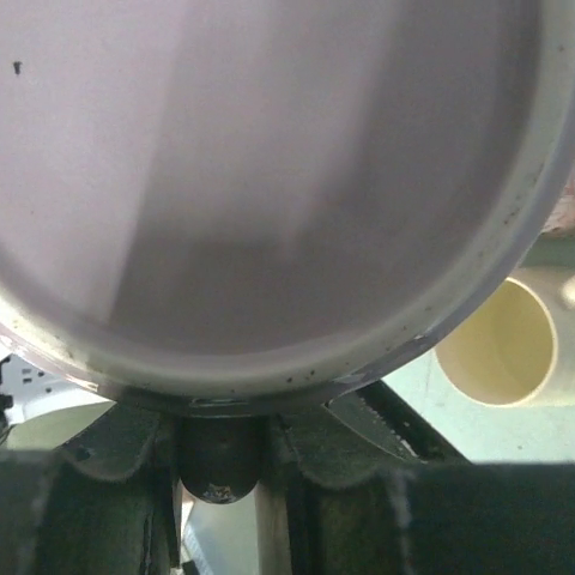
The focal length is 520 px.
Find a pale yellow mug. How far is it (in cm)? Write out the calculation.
Pixel: (568, 346)
Edges: (542, 267), (557, 405)
Apparent span = √((557 − 542)² + (405 − 267)²) = 139 px
Physical span ≈ 9.0 cm
Distance = focal length × physical span / apparent span = 520 × 9.0 / 139 = 33.7 cm
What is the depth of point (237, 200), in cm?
9.1
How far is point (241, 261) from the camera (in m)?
0.093
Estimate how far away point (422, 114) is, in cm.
8.8
